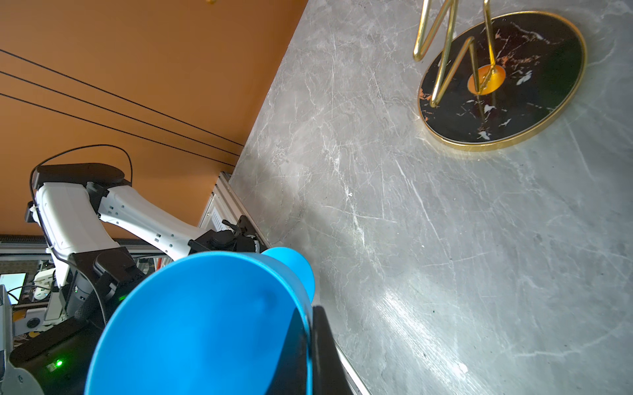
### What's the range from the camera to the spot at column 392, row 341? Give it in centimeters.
Approximately 30.4 cm.

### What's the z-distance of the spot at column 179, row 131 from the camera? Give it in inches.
Approximately 23.9 in.

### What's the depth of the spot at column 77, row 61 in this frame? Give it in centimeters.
Approximately 44.3 cm.

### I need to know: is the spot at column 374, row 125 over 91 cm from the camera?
No.

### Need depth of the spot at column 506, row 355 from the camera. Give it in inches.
Approximately 9.1 in.

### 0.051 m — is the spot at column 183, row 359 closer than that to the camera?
No.

